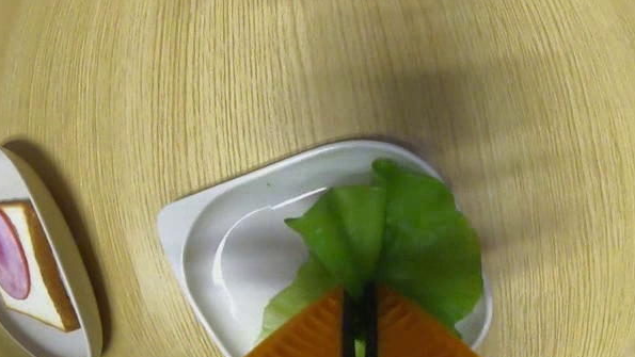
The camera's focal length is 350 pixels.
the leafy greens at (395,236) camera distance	148 millimeters
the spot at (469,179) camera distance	157 millimeters
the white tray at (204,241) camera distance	176 millimeters
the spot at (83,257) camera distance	194 millimeters
